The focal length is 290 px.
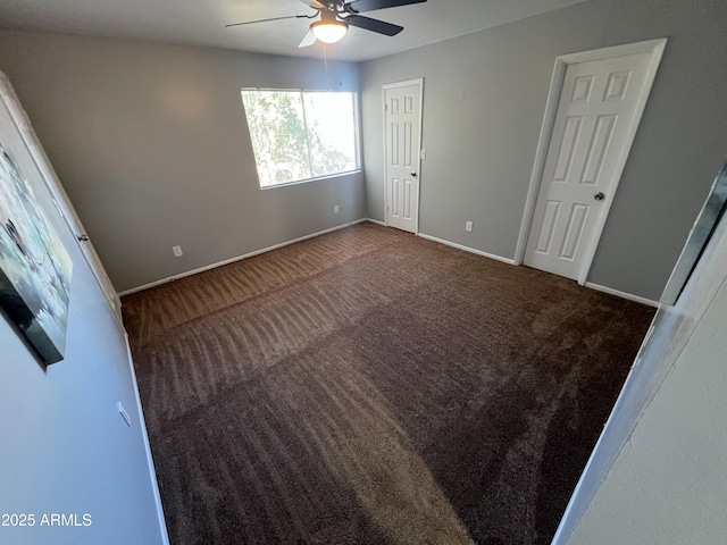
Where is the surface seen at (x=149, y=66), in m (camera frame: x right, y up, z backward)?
(-2.02, 1.95, -2.72)

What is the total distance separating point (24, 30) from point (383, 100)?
3435 millimetres

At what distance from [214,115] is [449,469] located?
12.6 feet

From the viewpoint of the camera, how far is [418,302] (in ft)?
9.03

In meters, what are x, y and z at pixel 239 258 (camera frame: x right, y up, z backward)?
(-1.66, 0.19, -3.85)

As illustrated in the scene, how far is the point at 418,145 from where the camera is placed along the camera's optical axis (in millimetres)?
3814

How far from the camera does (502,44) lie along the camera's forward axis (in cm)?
275

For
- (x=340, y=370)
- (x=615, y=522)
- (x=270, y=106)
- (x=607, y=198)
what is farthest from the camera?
(x=270, y=106)

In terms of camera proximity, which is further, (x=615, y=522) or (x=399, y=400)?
(x=399, y=400)

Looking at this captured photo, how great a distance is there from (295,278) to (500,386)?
2307 millimetres

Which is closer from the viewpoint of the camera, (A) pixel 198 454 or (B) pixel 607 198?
(A) pixel 198 454

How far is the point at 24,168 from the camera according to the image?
4.99 feet

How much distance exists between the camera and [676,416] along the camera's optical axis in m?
0.41

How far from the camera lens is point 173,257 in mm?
3346

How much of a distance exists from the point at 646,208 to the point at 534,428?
212 centimetres

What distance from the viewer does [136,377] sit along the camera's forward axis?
2055mm

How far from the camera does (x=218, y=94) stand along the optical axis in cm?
315

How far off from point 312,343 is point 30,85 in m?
3.07

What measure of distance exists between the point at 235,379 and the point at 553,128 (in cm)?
349

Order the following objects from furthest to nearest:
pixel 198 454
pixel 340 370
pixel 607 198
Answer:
1. pixel 607 198
2. pixel 340 370
3. pixel 198 454

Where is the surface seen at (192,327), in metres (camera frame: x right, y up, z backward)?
(-1.53, -0.49, -2.57)

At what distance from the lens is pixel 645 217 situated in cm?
240

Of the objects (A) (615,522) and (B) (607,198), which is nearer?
(A) (615,522)
